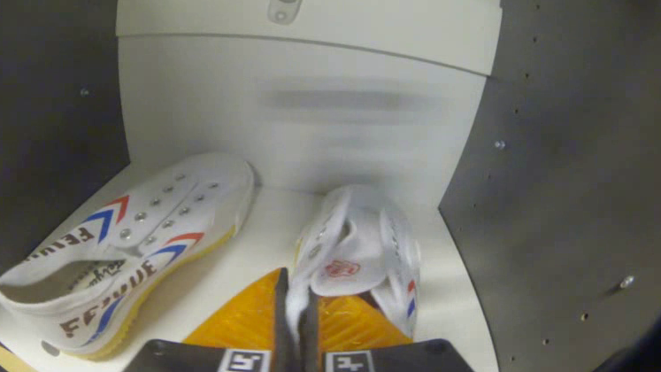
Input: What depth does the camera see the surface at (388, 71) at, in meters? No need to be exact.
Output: About 0.22 meters from the camera.
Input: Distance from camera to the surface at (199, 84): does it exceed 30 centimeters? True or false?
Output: False.
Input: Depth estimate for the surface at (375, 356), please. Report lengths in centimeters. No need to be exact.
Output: Its depth is about 7 centimeters.
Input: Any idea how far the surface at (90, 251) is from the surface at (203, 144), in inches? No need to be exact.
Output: Around 7 inches, point to point.
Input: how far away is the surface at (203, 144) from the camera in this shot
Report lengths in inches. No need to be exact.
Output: I'd estimate 10 inches.
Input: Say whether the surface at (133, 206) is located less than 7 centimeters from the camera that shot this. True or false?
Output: False.
